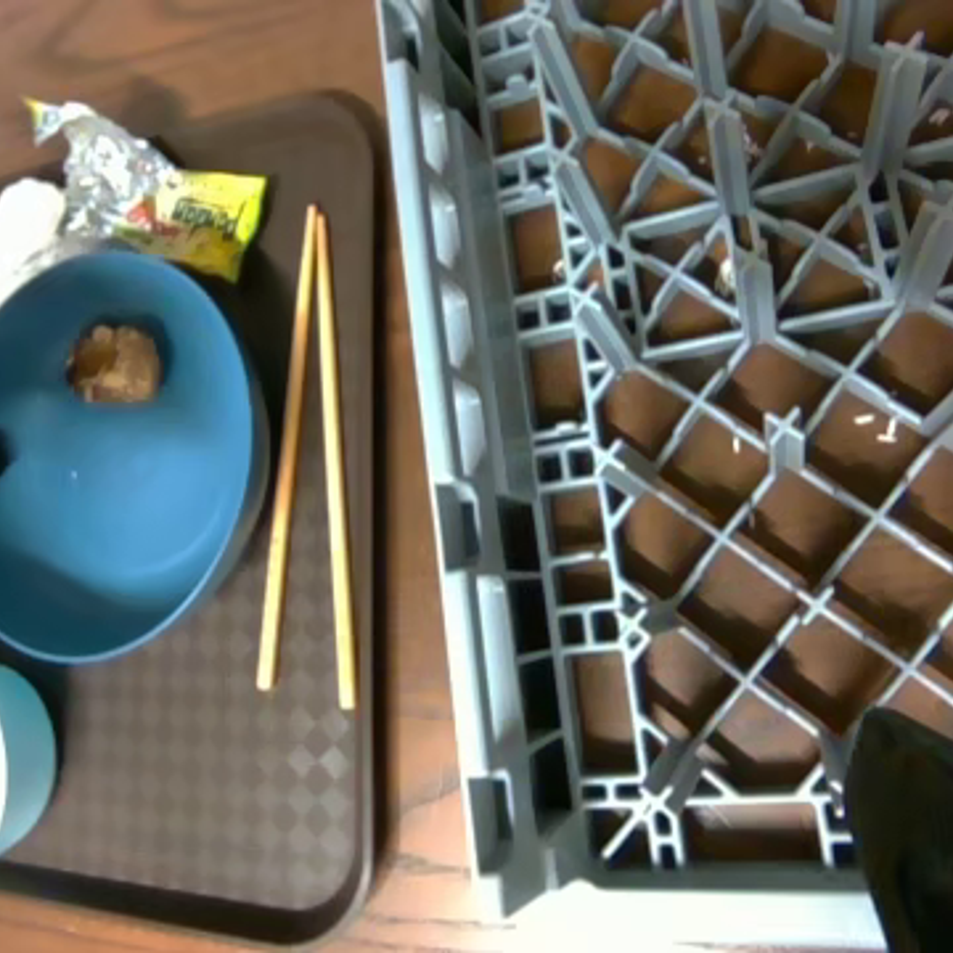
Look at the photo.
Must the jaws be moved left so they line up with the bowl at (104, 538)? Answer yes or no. Yes.
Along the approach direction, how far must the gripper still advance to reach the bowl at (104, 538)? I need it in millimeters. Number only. 333
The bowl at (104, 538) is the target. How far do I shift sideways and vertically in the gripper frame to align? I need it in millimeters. left: 167, down: 154
